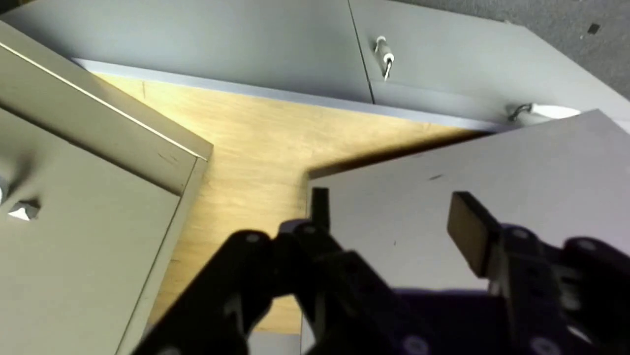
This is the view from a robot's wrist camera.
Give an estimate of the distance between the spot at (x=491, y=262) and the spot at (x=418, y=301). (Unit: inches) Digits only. 1.0
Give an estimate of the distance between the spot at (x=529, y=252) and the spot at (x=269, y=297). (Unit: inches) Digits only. 3.4
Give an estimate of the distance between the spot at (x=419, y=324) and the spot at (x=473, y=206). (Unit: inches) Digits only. 3.1
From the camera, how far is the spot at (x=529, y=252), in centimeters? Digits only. 11.5
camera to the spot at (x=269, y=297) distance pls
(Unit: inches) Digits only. 4.8
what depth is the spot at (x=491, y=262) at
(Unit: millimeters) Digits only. 104
